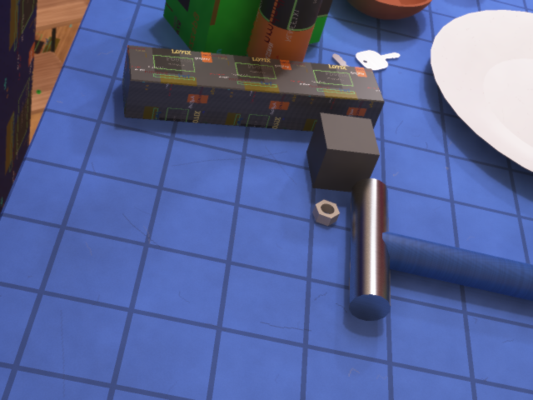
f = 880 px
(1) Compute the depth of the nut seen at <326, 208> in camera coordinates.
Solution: 0.635 meters
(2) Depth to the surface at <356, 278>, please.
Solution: 0.570 meters
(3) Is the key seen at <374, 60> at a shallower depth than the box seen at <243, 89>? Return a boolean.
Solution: false
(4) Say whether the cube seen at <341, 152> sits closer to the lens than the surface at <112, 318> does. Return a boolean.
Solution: false
